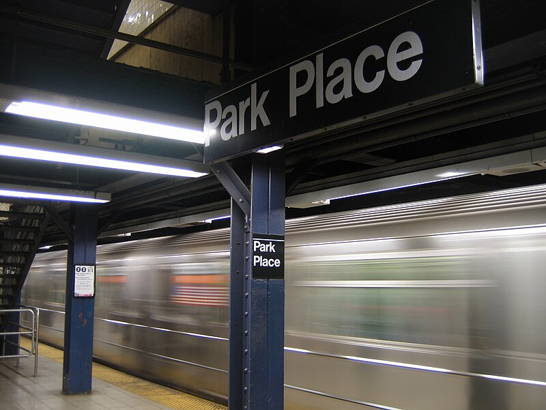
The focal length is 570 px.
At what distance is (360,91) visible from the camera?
2238 millimetres

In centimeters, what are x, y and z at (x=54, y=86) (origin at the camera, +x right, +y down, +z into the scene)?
(-115, -62, 300)

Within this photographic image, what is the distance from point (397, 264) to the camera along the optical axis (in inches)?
192

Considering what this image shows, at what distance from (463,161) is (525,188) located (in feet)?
1.72

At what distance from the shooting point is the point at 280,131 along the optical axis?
269 centimetres

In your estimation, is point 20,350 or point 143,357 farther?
point 20,350

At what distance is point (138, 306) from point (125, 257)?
1.01 meters

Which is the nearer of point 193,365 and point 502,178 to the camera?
point 502,178

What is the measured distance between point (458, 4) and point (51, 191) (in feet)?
15.8

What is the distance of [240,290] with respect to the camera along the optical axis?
3.65 m

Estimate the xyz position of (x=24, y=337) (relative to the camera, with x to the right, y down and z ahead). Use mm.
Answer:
(-7032, 3743, 16125)

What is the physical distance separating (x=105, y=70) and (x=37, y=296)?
43.3 feet

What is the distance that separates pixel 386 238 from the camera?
5000 mm

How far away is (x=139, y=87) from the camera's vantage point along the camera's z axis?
3.51 m

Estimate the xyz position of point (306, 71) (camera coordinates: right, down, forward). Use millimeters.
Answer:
(148, -596, 2541)

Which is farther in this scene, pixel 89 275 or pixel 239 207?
pixel 89 275

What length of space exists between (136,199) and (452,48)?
600 centimetres

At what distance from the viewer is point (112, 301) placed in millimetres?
10336

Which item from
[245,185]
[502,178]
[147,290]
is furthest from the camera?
[147,290]

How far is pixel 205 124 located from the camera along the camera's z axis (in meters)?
3.28

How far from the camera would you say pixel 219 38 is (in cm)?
427

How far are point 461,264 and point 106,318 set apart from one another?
7.98m

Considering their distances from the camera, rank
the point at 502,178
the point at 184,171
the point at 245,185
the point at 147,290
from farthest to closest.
the point at 147,290
the point at 502,178
the point at 184,171
the point at 245,185
